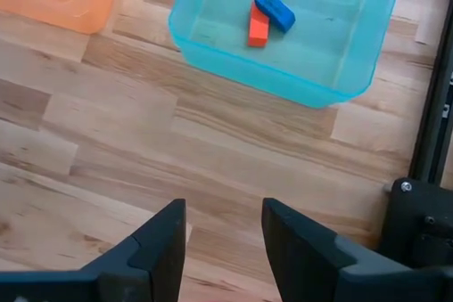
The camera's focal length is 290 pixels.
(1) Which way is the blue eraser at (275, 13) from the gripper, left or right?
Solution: Right
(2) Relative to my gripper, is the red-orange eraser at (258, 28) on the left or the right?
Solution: Right
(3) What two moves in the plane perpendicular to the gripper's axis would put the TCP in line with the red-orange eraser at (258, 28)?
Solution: Right: 2.0 in, then up: 3.2 in
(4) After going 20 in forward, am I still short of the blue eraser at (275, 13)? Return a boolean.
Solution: False
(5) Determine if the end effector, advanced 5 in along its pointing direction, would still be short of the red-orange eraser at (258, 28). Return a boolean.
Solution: True
